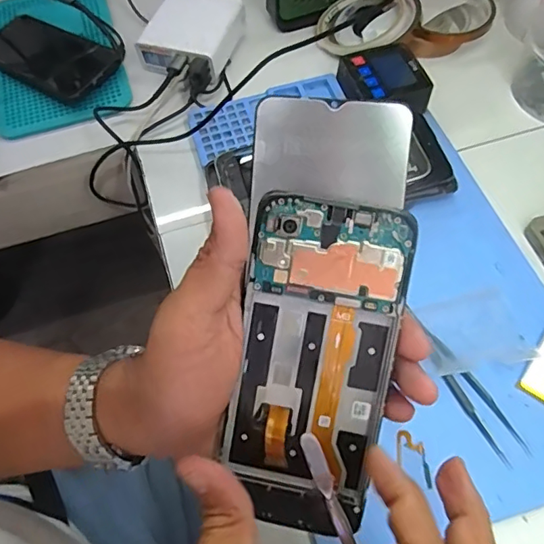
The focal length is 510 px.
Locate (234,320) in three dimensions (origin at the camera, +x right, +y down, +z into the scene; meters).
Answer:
(-0.018, 0.022, 0.238)

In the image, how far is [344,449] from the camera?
259 mm

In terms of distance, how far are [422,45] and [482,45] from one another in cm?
6.1

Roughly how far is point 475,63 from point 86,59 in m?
0.42

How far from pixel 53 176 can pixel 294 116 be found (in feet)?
1.09

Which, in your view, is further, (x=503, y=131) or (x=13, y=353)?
(x=503, y=131)

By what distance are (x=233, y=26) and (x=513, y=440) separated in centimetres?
43.1

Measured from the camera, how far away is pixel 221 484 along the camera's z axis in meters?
0.23

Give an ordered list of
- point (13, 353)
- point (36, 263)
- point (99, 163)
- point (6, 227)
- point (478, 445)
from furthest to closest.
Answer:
point (36, 263), point (6, 227), point (99, 163), point (478, 445), point (13, 353)

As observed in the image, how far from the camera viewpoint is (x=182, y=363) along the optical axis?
217mm

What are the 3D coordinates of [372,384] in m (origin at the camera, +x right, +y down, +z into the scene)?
(0.046, 0.052, 0.252)

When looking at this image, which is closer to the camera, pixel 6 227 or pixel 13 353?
pixel 13 353

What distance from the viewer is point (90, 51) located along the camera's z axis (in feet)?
1.78

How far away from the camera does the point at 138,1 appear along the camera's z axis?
1.918 feet

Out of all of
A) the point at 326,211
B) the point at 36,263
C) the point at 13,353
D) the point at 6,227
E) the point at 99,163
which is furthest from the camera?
the point at 36,263

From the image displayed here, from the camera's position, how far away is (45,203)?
19.87 inches

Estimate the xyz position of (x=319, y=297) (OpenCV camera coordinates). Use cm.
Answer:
(2.1, 1.1, 24.1)

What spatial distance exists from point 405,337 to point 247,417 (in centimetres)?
8.5

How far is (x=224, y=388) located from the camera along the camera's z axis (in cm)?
23.5

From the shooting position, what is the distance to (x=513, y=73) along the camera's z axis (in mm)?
506

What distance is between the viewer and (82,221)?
0.55m

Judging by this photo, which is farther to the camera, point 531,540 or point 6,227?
point 6,227

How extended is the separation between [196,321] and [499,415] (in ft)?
0.79
